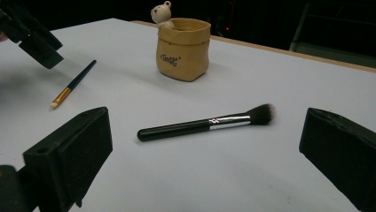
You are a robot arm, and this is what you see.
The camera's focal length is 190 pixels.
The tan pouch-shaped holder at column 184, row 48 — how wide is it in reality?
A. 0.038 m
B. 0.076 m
B.
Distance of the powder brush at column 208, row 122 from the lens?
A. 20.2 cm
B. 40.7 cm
A.
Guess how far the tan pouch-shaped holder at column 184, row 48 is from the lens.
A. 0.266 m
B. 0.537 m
A.
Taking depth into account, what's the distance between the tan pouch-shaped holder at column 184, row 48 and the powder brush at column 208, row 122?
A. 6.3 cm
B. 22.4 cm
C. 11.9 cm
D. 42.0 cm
C.
